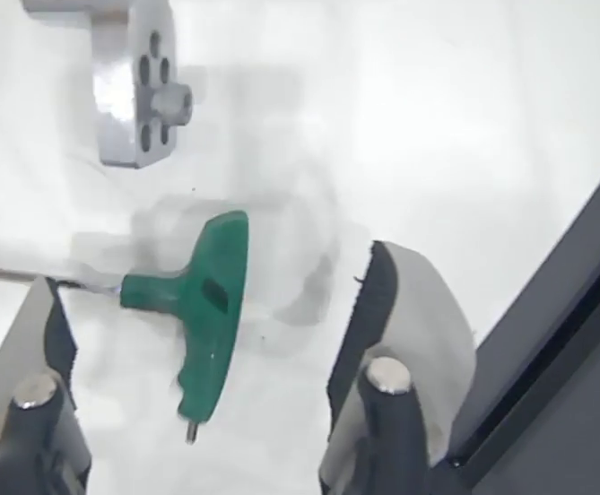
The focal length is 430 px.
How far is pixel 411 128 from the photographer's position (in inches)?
5.12

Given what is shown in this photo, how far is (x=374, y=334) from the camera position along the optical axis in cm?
9.3

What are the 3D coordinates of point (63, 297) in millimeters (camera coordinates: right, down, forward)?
(-79, 16, 129)

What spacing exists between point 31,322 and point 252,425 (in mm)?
100

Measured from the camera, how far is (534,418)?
46.7cm

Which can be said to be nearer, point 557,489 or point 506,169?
point 506,169

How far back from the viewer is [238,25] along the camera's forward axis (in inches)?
4.35

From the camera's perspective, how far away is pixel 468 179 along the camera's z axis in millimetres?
140

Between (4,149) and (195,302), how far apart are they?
0.232 feet

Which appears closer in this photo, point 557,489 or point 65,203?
point 65,203

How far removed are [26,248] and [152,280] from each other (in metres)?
0.042

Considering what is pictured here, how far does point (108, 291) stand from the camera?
130 millimetres

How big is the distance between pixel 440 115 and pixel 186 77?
7.3cm

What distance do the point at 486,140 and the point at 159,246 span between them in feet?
0.339

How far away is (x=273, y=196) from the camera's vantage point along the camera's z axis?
0.130m

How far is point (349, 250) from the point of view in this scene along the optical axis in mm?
141

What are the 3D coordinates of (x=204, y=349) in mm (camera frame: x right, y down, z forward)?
(-31, 32, 129)

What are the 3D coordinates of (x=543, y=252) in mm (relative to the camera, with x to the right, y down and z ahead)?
(81, 2, 156)

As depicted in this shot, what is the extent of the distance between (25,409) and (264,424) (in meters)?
0.108

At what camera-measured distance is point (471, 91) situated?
0.424 feet

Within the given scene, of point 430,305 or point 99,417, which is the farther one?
point 99,417

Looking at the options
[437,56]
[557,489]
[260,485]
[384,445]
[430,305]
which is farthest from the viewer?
[557,489]

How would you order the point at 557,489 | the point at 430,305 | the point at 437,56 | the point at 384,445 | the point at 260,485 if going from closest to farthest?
the point at 384,445 < the point at 430,305 < the point at 437,56 < the point at 260,485 < the point at 557,489
